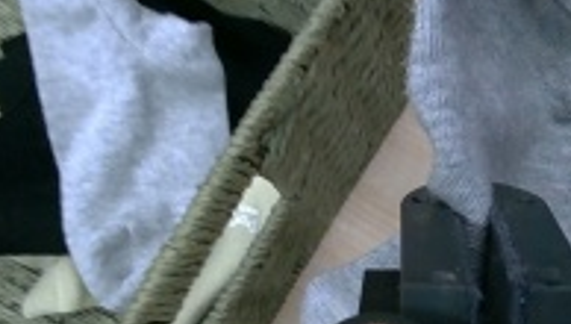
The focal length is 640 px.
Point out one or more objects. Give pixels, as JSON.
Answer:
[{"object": "sock", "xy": [540, 66]}]

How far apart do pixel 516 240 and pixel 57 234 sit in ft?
0.761

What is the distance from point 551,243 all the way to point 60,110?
234mm

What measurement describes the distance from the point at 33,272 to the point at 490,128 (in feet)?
0.842

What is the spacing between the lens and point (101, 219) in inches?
10.56

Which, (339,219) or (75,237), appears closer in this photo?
(75,237)

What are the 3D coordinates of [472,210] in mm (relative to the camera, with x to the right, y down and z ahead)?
(31, 8, 101)

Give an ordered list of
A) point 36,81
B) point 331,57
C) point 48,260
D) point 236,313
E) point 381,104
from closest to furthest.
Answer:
1. point 331,57
2. point 236,313
3. point 381,104
4. point 36,81
5. point 48,260

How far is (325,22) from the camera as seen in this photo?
7.14 inches

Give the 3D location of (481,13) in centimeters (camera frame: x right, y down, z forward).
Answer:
(3.6, -2.8, 11.6)

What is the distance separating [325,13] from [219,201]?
0.060m

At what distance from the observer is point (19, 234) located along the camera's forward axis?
0.277 meters

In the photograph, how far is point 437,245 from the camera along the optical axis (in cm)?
8.7

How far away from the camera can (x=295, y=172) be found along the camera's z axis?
217 mm

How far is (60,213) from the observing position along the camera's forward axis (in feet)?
0.919

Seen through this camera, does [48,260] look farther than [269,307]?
Yes

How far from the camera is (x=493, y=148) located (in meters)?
0.126

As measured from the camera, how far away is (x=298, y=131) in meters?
0.201
